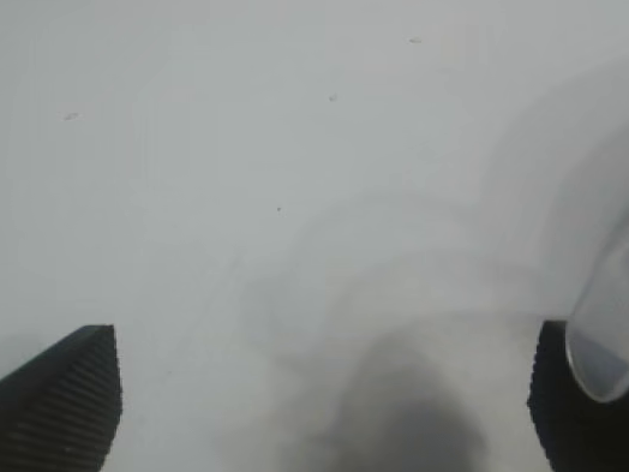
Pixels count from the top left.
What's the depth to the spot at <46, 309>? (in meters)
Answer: 0.178 meters
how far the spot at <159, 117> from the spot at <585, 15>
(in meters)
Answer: 0.192 meters
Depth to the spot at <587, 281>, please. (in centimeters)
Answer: 17.4 centimeters
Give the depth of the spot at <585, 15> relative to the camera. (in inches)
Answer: 10.8 inches
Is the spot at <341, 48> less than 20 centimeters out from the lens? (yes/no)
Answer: no
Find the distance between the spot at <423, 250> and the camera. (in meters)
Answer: 0.187 meters
